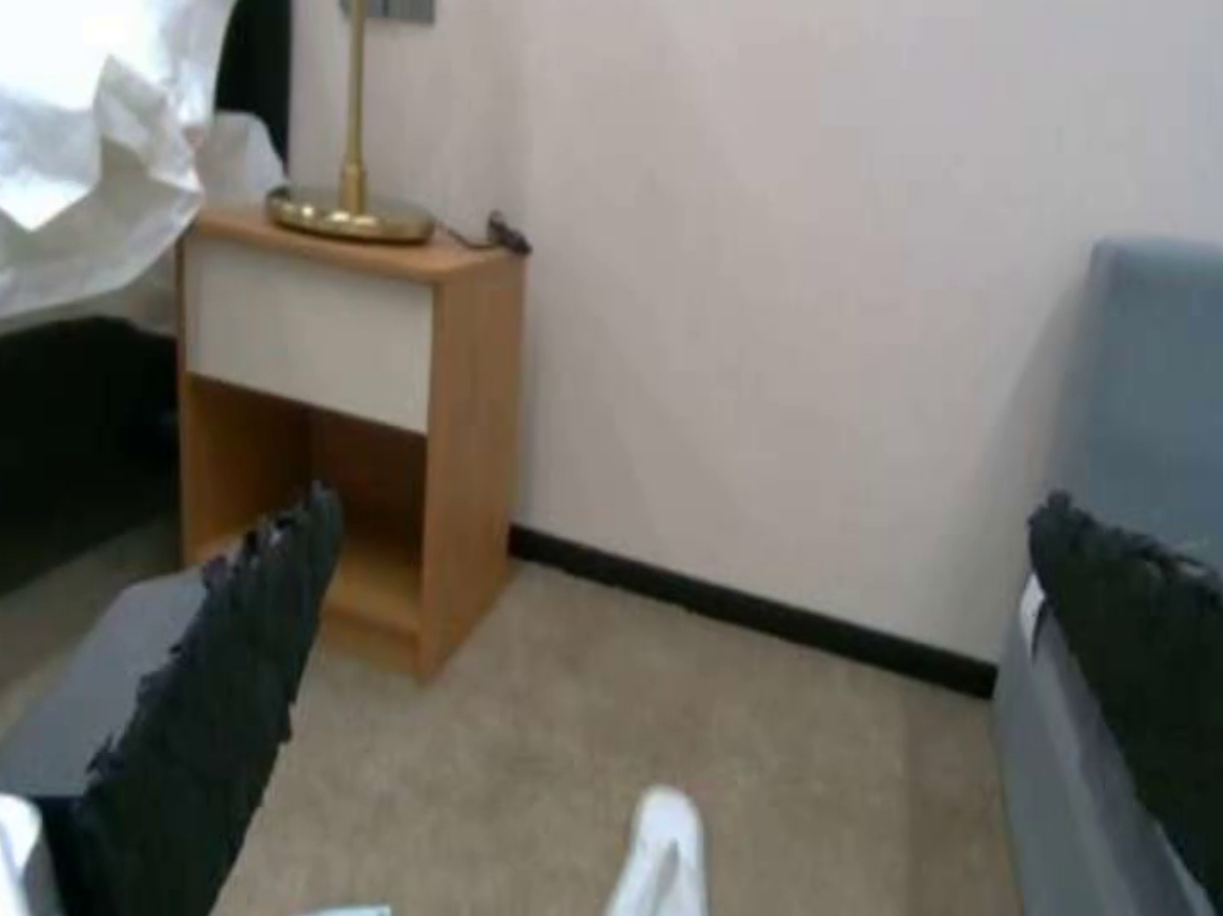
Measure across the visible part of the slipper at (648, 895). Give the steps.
Physical size ≈ 10.4 cm
Endpoints: (612, 895), (706, 895)
Size in the image = 706 - 612 = 94 px
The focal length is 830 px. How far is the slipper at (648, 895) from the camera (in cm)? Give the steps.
Depth = focal length × physical size / size in the image = 830 × 10.4 / 94 = 91.8 cm
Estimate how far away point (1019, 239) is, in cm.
119.3
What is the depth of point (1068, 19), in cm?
112.5
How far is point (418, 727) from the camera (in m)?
1.097
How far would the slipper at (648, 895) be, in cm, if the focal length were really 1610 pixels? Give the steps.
Depth = focal length × physical size / size in the image = 1610 × 10.4 / 94 = 178.1 cm
